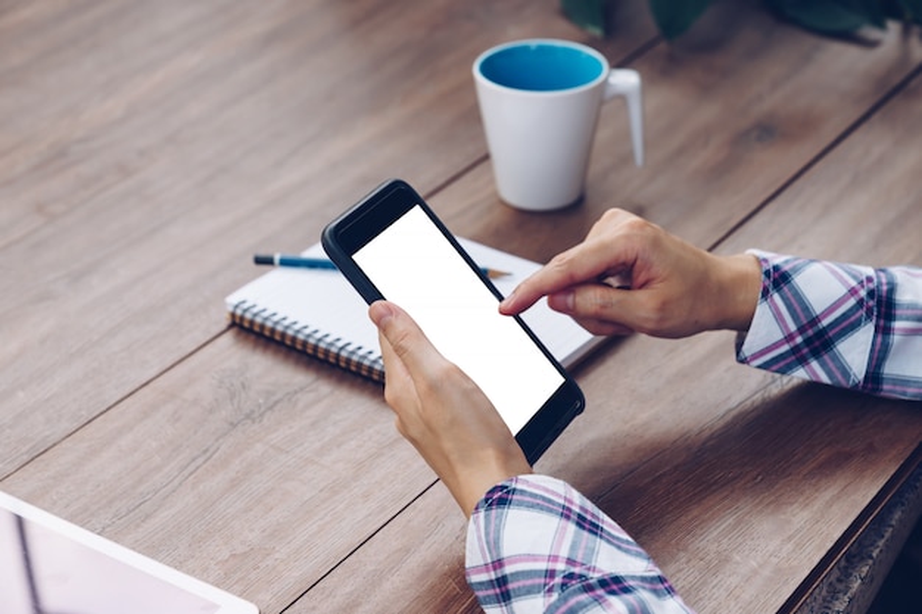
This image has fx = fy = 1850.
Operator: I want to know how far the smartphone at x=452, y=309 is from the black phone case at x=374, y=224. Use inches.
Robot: 2.2
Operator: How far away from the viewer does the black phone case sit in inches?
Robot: 34.4
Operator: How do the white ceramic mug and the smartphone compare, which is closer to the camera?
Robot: smartphone
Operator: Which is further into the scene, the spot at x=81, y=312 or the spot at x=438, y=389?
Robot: spot at x=81, y=312
